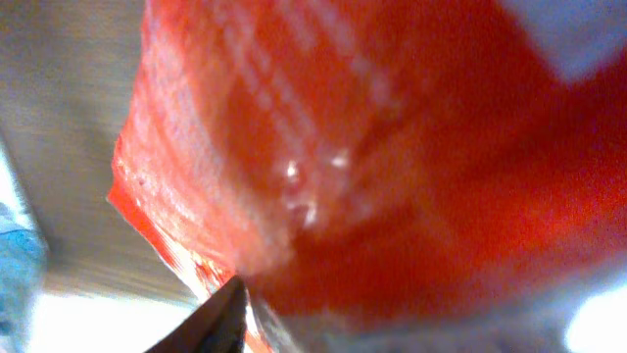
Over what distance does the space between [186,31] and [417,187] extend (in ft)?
0.26

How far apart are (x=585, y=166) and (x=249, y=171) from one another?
0.09 meters

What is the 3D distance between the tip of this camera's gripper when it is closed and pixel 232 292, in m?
0.03

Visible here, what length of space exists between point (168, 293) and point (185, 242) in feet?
0.17

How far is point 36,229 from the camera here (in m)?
0.16

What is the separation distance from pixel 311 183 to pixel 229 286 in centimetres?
3.6

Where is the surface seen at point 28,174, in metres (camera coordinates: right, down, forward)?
(-0.131, -0.001, 0.147)

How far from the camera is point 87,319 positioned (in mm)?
183

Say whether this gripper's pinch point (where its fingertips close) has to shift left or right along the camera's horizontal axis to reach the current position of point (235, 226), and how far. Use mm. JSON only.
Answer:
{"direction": "left", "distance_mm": 24}

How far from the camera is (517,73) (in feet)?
0.24

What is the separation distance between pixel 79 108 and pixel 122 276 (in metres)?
0.08

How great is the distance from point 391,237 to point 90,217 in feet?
0.44

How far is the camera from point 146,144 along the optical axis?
108mm

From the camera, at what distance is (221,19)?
0.282 feet

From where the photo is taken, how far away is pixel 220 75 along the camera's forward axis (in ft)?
0.30

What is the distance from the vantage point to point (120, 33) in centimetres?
10.0

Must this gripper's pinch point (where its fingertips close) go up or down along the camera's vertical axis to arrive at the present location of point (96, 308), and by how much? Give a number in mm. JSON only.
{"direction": "down", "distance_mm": 39}

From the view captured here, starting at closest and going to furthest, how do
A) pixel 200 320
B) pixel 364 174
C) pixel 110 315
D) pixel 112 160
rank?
pixel 200 320, pixel 364 174, pixel 112 160, pixel 110 315

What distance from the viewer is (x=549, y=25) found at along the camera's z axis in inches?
2.66

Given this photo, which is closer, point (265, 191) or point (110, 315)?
point (265, 191)

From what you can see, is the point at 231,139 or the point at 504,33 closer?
the point at 504,33

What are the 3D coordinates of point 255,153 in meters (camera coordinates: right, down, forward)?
(-0.017, -0.007, 0.097)

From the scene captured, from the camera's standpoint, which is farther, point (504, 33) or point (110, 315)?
point (110, 315)

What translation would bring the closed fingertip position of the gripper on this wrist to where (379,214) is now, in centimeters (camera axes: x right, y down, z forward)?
(2.0, -2.4, -0.3)

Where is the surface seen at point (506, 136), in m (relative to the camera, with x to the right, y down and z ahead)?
(0.048, -0.009, 0.077)

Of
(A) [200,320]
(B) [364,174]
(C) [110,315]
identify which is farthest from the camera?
(C) [110,315]

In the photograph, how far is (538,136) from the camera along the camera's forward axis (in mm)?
75
